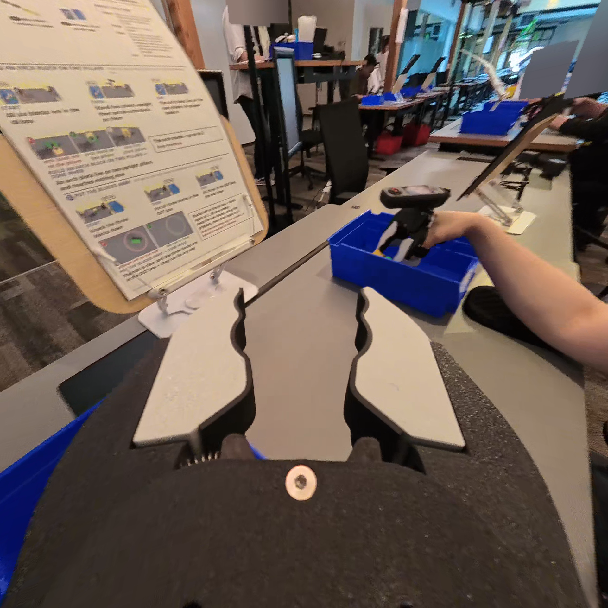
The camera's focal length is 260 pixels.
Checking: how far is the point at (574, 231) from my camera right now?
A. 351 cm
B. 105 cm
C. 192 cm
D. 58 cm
C. 192 cm
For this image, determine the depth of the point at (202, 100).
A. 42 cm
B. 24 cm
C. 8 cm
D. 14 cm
A. 42 cm
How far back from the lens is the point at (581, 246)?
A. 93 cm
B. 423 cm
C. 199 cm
C. 199 cm
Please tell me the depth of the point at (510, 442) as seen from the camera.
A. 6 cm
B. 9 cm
A. 6 cm
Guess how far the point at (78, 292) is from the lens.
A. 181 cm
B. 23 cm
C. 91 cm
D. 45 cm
A. 181 cm
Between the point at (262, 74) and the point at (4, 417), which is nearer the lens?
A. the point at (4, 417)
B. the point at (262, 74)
A. the point at (4, 417)
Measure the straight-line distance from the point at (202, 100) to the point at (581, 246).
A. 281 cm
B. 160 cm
A. 281 cm
